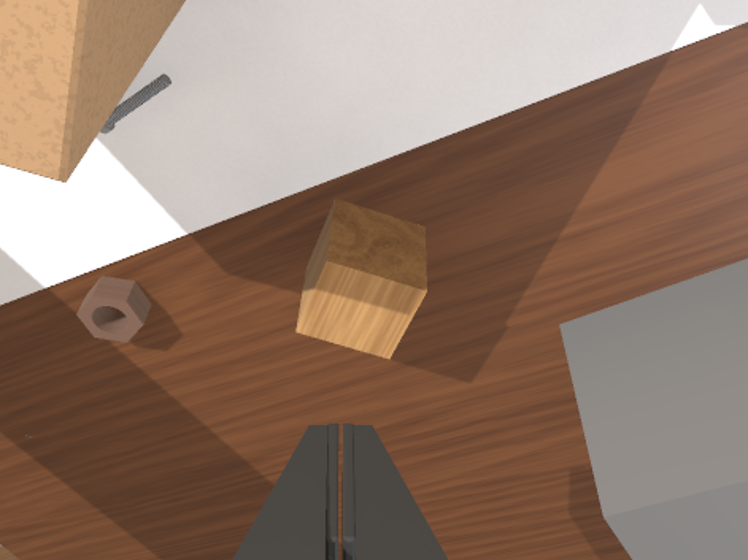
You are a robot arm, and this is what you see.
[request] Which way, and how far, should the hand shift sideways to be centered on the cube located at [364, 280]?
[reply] 0.005 m right
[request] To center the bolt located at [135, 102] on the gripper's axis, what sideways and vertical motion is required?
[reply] 0.047 m left, then 0.048 m up
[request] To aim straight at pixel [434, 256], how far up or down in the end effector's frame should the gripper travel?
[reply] 0.003 m up
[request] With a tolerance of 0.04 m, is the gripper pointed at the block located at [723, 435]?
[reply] no
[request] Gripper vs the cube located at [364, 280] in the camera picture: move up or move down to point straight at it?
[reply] up
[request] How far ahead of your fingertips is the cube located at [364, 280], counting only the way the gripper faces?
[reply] approx. 0.044 m
